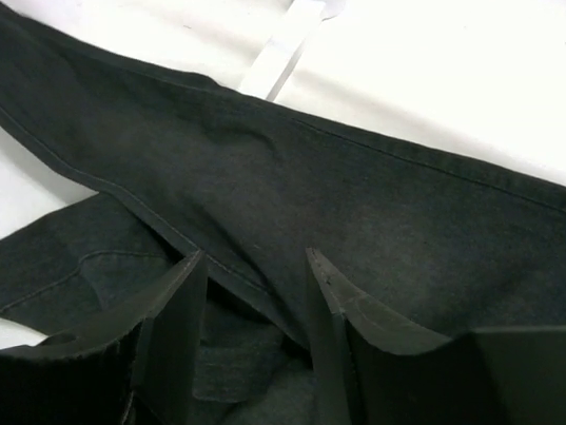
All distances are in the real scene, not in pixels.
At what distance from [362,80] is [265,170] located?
136 mm

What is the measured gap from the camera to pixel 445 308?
282 mm

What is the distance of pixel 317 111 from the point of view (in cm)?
37.9

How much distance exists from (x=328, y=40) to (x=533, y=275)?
27.4cm

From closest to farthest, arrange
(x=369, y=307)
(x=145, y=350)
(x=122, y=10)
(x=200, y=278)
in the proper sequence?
(x=145, y=350), (x=369, y=307), (x=200, y=278), (x=122, y=10)

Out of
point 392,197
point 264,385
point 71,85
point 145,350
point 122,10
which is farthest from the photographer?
point 122,10

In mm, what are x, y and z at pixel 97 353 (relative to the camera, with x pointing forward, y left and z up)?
(62, 28, -21)

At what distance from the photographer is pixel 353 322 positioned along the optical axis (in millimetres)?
84

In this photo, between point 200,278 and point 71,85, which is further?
point 71,85

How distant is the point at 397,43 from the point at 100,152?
11.42 inches

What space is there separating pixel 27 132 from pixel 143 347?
1.245ft

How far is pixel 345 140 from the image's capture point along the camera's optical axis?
1.102 feet

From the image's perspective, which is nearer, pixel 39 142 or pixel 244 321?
pixel 244 321

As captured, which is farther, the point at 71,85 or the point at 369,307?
the point at 71,85

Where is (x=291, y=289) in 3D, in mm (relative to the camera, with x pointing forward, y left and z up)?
(280, -5, -51)

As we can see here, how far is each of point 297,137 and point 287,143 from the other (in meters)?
0.01

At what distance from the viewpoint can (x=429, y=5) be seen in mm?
406

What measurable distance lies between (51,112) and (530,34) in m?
0.45

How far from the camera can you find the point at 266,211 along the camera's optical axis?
311mm

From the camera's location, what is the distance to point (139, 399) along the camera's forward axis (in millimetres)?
71

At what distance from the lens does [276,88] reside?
1.260 ft

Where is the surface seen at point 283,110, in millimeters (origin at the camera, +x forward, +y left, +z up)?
(345, 0, 85)

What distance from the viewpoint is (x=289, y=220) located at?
1.016 feet
